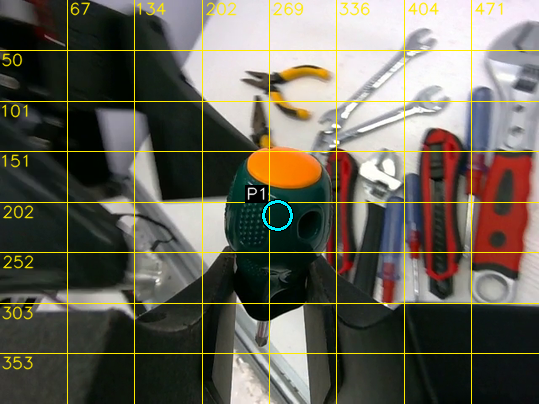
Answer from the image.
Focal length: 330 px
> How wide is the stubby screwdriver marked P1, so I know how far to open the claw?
3.2 cm
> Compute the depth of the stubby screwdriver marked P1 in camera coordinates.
9.2 cm
